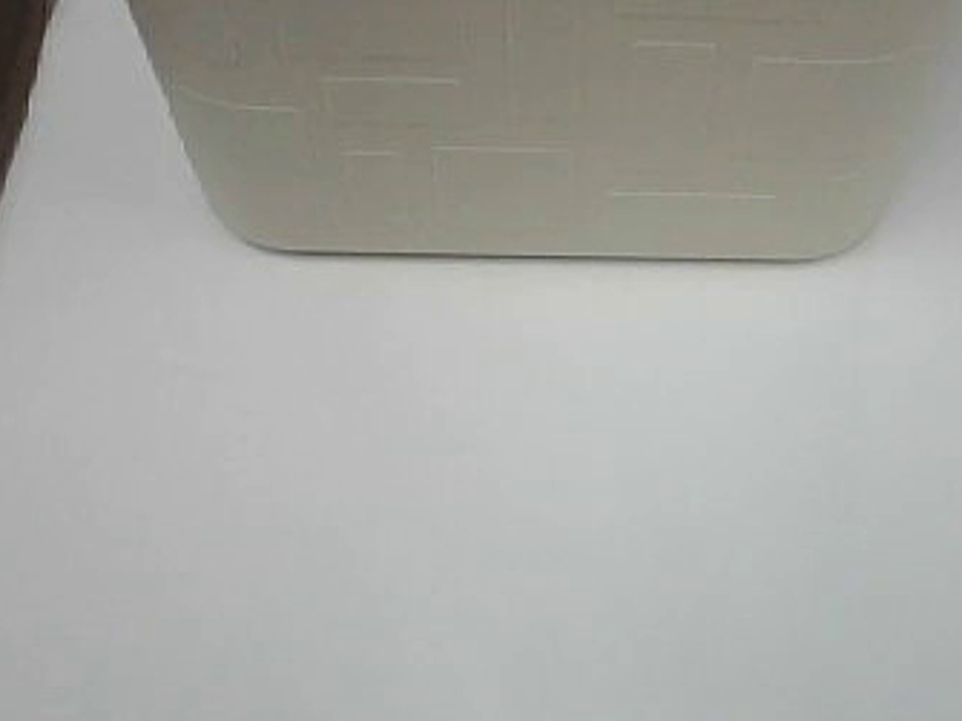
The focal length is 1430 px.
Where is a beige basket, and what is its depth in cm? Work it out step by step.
Position in the image: (549, 58)
Edges: (153, 58), (934, 58)
Size in the image = 934 - 153 = 781 px
Physical size ≈ 20.4 cm
Depth = focal length · physical size / size in the image = 1430 · 20.4 / 781 = 37.4 cm
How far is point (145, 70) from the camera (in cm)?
49.6
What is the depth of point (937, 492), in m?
0.422
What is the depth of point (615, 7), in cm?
36.0
